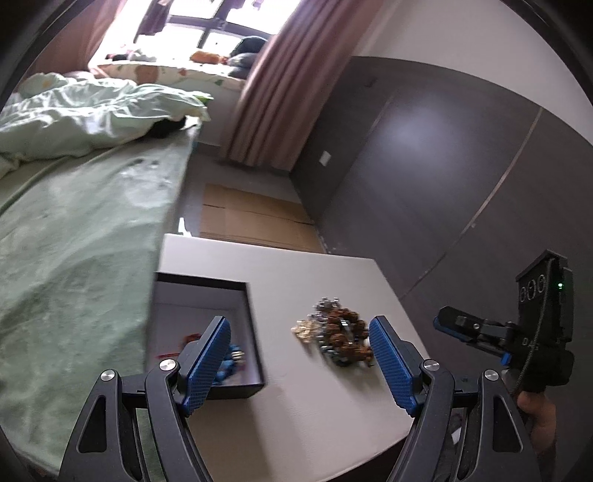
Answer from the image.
Depth estimate for the spot at pixel x=370, y=247, please. Answer: 97.9 centimetres
Depth-wise, the spot at pixel x=231, y=71 or the spot at pixel x=440, y=94: which comes first? Answer: the spot at pixel x=440, y=94
Estimate depth: the spot at pixel x=310, y=399. Answer: 22.6 centimetres
Who is nearer to the camera, the spot at pixel x=225, y=88 or the spot at pixel x=339, y=338? Answer: the spot at pixel x=339, y=338
depth from camera for the spot at pixel x=259, y=318 Answer: 28.3 centimetres
I'd like to know the distance between the spot at pixel x=310, y=399 and the spot at pixel x=339, y=338. Answer: 8.9 centimetres
What is the Euclidean distance between the spot at pixel x=259, y=318 and the spot at pixel x=370, y=247? Answer: 79.7 centimetres
